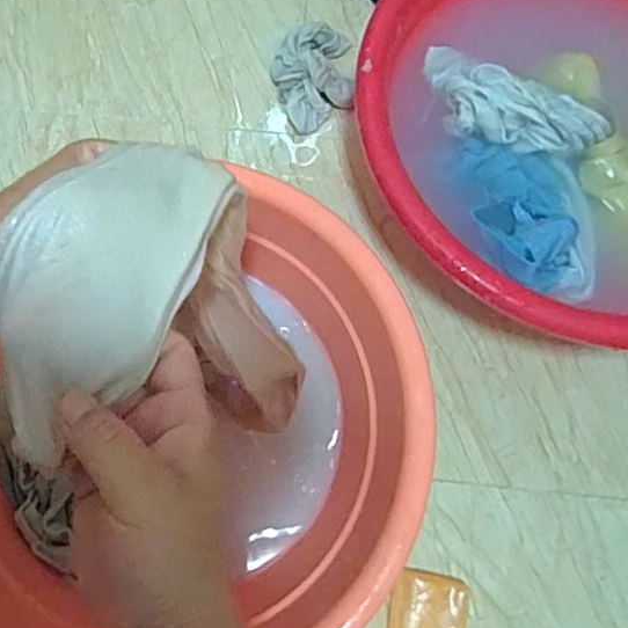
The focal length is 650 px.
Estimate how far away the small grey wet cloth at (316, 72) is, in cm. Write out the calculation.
Endpoints: (311, 22), (311, 135)
Actual size ~ 10.7 cm
Apparent size = 135 - 22 = 113 px
Distance = focal length * actual size / apparent size = 650 * 10.7 / 113 = 61.5 cm
